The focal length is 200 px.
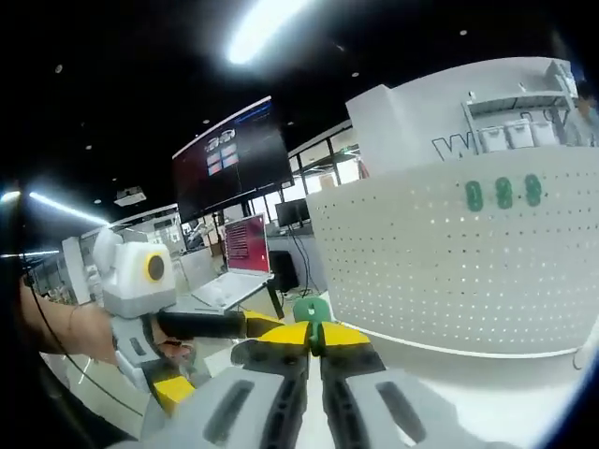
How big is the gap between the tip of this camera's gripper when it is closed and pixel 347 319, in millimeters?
426

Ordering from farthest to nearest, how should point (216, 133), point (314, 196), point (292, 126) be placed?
point (292, 126), point (216, 133), point (314, 196)

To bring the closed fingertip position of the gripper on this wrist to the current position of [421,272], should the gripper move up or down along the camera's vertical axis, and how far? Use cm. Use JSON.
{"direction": "down", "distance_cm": 2.2}

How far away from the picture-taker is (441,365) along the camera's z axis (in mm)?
259

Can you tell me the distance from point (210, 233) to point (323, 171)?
3081 millimetres

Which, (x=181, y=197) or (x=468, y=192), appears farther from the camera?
(x=181, y=197)

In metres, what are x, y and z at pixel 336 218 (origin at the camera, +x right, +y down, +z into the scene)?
(0.055, -0.025, 0.436)

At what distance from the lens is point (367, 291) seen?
0.422m

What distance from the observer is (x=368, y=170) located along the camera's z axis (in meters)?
2.804

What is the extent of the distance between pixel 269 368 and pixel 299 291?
2840 mm

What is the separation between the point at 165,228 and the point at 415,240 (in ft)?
20.860

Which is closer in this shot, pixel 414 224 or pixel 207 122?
pixel 414 224

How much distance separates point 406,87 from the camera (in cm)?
207.6

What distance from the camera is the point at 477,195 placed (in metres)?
0.209

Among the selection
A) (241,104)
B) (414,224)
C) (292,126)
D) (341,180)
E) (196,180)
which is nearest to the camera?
(414,224)

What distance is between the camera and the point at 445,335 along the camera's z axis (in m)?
0.287

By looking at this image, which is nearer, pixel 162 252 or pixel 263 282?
pixel 162 252

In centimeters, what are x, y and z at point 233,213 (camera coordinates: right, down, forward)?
(-179.7, -36.6, 431.9)

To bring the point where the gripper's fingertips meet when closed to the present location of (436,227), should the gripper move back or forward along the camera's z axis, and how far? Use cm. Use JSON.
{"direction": "forward", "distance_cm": 14.7}

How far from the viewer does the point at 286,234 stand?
2.955 metres

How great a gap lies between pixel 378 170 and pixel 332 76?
4.997 ft

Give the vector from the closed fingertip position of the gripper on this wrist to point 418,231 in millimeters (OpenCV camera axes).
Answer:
(170, -52, 173)

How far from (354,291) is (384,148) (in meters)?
2.645

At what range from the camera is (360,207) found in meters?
0.379

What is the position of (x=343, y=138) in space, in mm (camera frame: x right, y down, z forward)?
(664, -1911, 3829)

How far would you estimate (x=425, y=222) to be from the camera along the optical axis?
0.945 ft

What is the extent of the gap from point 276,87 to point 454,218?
9.050ft
